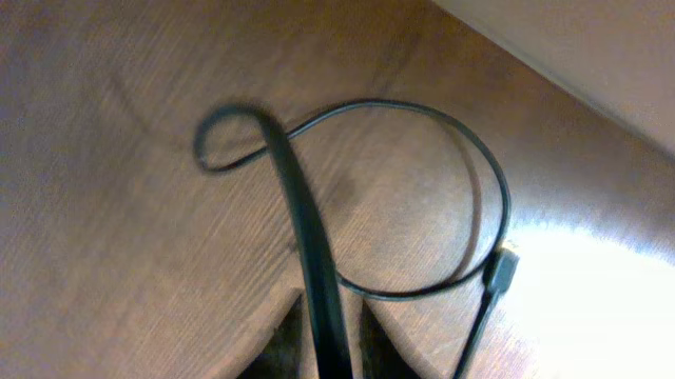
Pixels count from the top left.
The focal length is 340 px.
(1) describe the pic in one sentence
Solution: A blurry close-up of a thin black cable looping over a brown surface, with a small connector at the lower right and dark gripper-like parts at the bottom edge.
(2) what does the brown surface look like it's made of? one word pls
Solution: Wood
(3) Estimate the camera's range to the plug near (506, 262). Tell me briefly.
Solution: The camera is 27.7 cm from the plug near (506, 262).
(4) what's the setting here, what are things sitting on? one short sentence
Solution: Things are on a brown, wood-look surface with a bright glare on the right.
